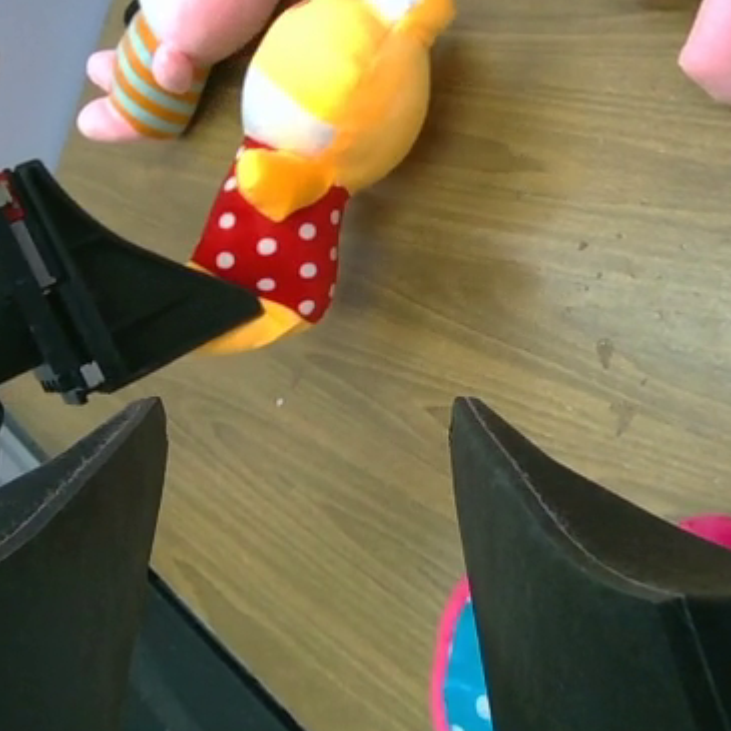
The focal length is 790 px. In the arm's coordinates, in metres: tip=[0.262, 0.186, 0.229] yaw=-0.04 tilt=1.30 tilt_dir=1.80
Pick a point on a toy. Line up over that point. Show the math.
Toy: at (323, 109)
Where the gripper would land: (713, 491)
Gap right in the picture ≈ -0.108 m
Gap up in the picture ≈ 0.170 m
Picture right, in the arm's axes = (cos(yaw), sin(yaw)) = (cos(-0.04), sin(-0.04)) = (0.999, -0.040)
Picture up, in the arm's axes = (-sin(yaw), cos(yaw)) = (0.040, 0.999)
Move = gap right · picture right + gap up · picture up = -0.108 · (0.999, -0.040) + 0.170 · (0.040, 0.999) = (-0.101, 0.174) m
Goal = tip + move = (0.262, 0.186) + (-0.101, 0.174) = (0.161, 0.360) m
Distance to move = √((-0.101)² + 0.174²) = 0.201 m
Lined up before the move (within 0.02 m)? 0.201 ≥ 0.02, so no
